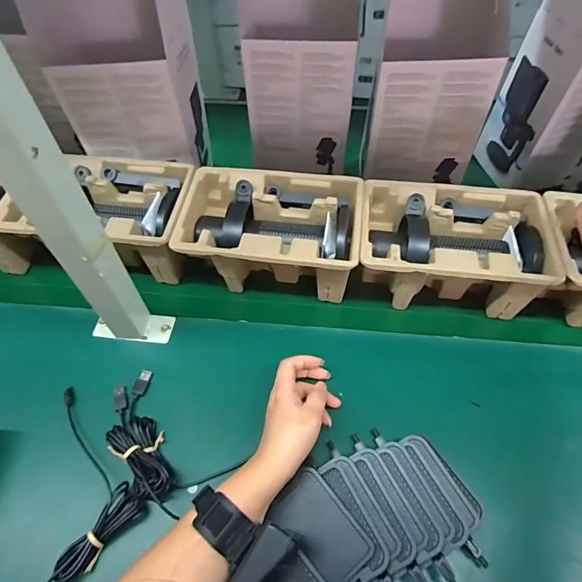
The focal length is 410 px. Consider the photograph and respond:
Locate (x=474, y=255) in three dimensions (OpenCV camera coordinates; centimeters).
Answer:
(21.2, -4.1, 47.3)

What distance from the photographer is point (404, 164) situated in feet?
1.996

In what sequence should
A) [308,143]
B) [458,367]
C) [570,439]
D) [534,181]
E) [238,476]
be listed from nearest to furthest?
[238,476] → [570,439] → [458,367] → [308,143] → [534,181]

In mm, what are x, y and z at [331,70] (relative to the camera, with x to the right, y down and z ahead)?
(54, -289, 540)

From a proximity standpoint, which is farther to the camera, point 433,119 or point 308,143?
point 308,143

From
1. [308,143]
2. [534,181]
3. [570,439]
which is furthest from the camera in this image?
[534,181]

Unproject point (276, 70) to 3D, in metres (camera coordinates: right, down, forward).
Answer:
(-0.018, -0.287, 0.534)

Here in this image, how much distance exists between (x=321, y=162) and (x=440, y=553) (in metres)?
0.541

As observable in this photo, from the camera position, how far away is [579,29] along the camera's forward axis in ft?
1.623

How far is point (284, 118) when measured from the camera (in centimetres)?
59.7

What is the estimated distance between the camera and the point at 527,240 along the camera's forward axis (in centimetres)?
50.1

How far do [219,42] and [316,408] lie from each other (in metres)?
0.704

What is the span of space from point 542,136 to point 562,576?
54.1 centimetres

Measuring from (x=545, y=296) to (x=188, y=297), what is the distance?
1.610 ft

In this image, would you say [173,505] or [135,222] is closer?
[173,505]

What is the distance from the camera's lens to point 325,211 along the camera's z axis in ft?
1.737

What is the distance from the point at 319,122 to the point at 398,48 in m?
0.138

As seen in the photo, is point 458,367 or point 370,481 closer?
point 370,481

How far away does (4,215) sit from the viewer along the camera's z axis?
0.510m

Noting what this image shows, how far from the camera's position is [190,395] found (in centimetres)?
50.4

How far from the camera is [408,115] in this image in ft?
1.764

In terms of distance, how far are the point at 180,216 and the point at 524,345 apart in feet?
1.455

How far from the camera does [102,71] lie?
48.1cm
